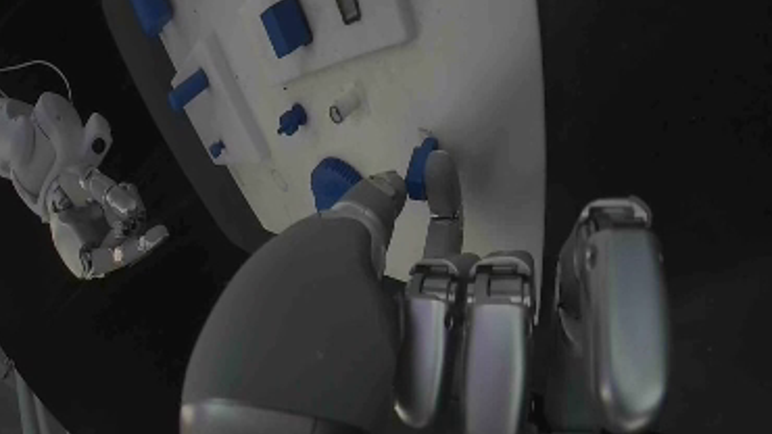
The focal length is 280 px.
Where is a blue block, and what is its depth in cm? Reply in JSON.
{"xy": [284, 21], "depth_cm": 11.5}
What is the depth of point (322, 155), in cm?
20.2
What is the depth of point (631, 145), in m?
0.085
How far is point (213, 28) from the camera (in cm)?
18.1
